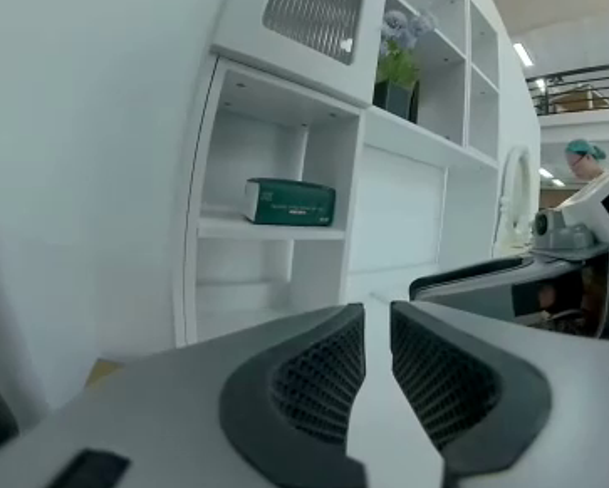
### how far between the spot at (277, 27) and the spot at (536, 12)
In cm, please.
581.5

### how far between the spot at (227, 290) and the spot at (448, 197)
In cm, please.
90.6

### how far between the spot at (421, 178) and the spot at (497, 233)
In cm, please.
88.7

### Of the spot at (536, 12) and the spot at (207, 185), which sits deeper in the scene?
spot at (536, 12)

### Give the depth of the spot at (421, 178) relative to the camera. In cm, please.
89.7

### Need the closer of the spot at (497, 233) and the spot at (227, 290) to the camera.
spot at (227, 290)

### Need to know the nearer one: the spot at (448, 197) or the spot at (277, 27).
spot at (277, 27)

